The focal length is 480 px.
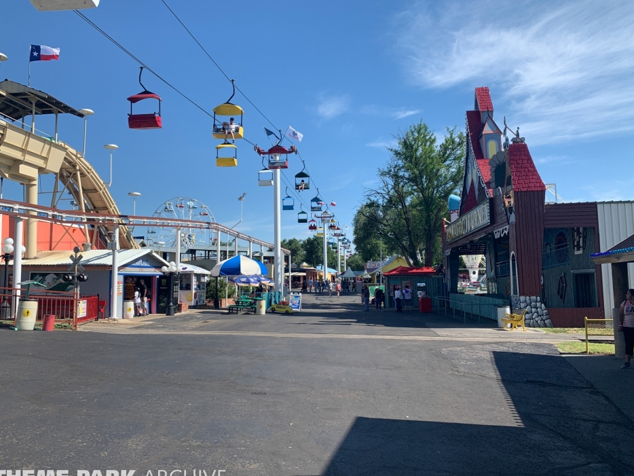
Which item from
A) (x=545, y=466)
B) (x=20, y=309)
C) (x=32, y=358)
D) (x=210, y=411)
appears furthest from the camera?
(x=20, y=309)

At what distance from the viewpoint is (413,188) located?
3823 cm

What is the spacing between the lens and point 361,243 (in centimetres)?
4703

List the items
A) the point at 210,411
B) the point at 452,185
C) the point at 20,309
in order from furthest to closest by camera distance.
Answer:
the point at 452,185 → the point at 20,309 → the point at 210,411

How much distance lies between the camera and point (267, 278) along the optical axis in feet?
90.7

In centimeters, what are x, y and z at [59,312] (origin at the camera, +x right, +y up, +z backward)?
(-1023, -294, -1907)

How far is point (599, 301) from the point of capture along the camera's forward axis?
62.1 feet

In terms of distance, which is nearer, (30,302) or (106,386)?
(106,386)

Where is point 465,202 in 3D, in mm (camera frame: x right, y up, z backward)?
(8882, 2103, -28932)

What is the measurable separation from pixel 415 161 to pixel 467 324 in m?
19.1

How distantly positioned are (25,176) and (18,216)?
739cm

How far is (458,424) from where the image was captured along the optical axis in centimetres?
638

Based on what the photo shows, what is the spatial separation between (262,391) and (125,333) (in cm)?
1041

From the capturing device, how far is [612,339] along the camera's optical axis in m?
14.1

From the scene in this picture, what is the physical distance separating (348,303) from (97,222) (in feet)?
63.8

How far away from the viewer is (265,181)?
90.2 feet

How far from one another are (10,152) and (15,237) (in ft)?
22.2

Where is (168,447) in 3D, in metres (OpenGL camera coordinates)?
(-1.64, -2.30, -5.30)

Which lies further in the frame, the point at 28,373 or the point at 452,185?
the point at 452,185

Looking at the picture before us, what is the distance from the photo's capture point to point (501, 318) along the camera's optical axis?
18.8m

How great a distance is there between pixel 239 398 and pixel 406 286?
22.9 meters

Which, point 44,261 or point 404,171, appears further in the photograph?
point 404,171

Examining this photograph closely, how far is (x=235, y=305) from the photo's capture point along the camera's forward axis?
25.7m
